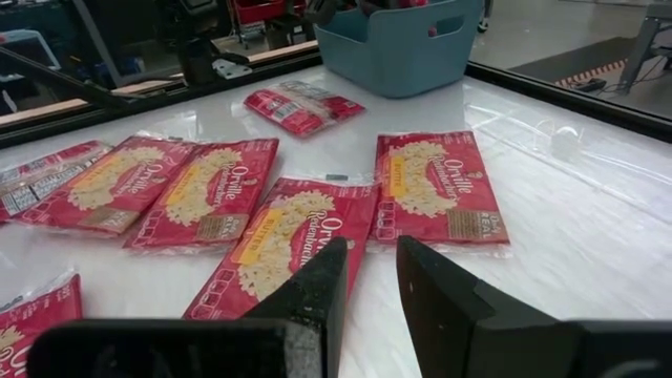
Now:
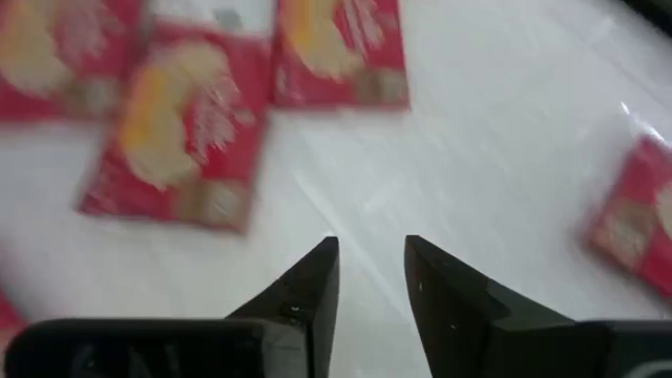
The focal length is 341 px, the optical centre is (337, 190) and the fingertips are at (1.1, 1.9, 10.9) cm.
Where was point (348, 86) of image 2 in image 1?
[443, 224]
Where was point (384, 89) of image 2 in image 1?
[480, 227]
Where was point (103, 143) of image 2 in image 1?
[222, 260]
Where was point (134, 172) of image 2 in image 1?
[240, 284]
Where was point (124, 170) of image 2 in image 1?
[231, 281]
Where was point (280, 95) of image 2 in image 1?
[379, 230]
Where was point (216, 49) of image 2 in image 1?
[326, 195]
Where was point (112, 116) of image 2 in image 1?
[237, 241]
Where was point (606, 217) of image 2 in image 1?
out of view
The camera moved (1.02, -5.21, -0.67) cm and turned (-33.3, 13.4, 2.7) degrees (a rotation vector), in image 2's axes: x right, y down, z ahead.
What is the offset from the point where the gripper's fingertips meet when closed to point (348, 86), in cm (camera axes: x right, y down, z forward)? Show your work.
Same point in image 1: (443, 224)
Lens distortion: small
With the camera's turn undone = (443, 224) rotated by (33.3, -13.4, -2.7) degrees = (362, 10)
Disparity in y = 10 − 86 = -76 px
Pixels from centre = 10 − 190 = -180 px
Depth = (focal length × move down − pixels from centre × move ahead) ÷ disparity = (341 × (-5.21) − (-180) × (-0.67)) ÷ (-76) = (-1776.61 − 120.6) ÷ (-76) = -1897.21 ÷ (-76) = 25.0 cm
Right of the camera = (x − centre x) × depth ÷ focal length = (348 − 337) × 25.0 ÷ 341 = 0.8 cm
Down from the camera = (y − centre y) × depth ÷ focal length = (86 − 190) × 25.0 ÷ 341 = -7.6 cm
From the fingertips = (right, down, depth) − fingertips = (0.8, -7.6, 25.0) − (1.1, 1.9, 10.9) = (-0.3, -9.5, 14.1) cm
Between the fingers? no
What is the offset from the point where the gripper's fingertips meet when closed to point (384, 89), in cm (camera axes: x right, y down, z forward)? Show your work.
Same point in image 1: (480, 227)
Lens distortion: small
With the camera's turn undone = (480, 227) rotated by (33.3, -13.4, -2.7) degrees = (399, 14)
Disparity in y = 14 − 89 = -75 px
Pixels from centre = 14 − 190 = -176 px
Depth = (focal length × move down − pixels from centre × move ahead) ÷ disparity = (341 × (-5.21) − (-176) × (-0.67)) ÷ (-75) = (-1776.61 − 117.92) ÷ (-75) = -1894.53 ÷ (-75) = 25.3 cm
Right of the camera = (x − centre x) × depth ÷ focal length = (384 − 337) × 25.3 ÷ 341 = 3.5 cm
Down from the camera = (y − centre y) × depth ÷ focal length = (89 − 190) × 25.3 ÷ 341 = -7.5 cm
From the fingertips = (right, down, depth) − fingertips = (3.5, -7.5, 25.3) − (1.1, 1.9, 10.9) = (2.4, -9.4, 14.4) cm
Between the fingers? no
